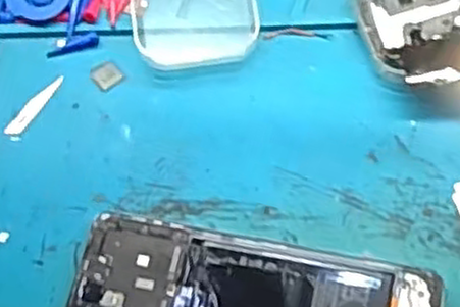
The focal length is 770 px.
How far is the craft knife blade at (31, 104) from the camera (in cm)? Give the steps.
Endpoints: (60, 75), (9, 136)
Actual size ≈ 4.0 cm
Size in the image = sqrt((60 - 9)^2 + (136 - 75)^2) = 80 px
Depth = focal length * actual size / size in the image = 770 * 4.0 / 80 = 38.5 cm
